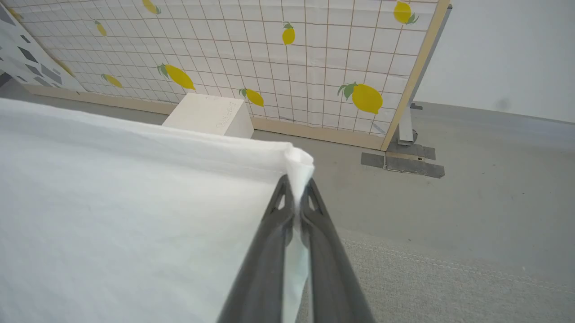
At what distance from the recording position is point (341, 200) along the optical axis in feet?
2.128

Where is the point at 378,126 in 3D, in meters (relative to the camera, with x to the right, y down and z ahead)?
(0.268, -0.102, 0.650)

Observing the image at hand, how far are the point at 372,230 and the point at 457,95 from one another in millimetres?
523

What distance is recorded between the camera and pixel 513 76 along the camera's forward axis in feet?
1.979

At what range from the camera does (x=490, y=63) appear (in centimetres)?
59.5

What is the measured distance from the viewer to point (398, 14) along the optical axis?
1.358 feet

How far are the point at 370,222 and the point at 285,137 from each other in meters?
0.387

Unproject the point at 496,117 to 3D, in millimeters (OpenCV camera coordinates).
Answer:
(703, -145, 719)

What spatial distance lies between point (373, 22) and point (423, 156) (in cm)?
45.5

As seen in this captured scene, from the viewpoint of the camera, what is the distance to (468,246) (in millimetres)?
544

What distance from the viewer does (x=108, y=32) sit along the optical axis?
65.0 cm

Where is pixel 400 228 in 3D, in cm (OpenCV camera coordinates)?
(30.1, 18.1, 58.7)

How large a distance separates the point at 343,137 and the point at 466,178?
378 mm

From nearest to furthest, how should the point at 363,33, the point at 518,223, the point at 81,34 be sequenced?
the point at 363,33 → the point at 518,223 → the point at 81,34

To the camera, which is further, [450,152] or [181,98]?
[181,98]

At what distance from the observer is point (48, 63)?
0.854 metres

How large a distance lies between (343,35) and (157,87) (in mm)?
686

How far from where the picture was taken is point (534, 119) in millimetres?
686

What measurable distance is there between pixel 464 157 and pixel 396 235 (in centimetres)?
35.9

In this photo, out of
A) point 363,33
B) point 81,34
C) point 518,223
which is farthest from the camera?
point 81,34

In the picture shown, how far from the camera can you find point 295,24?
486mm

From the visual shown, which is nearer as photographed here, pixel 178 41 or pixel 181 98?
pixel 178 41

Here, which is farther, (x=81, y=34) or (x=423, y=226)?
(x=81, y=34)
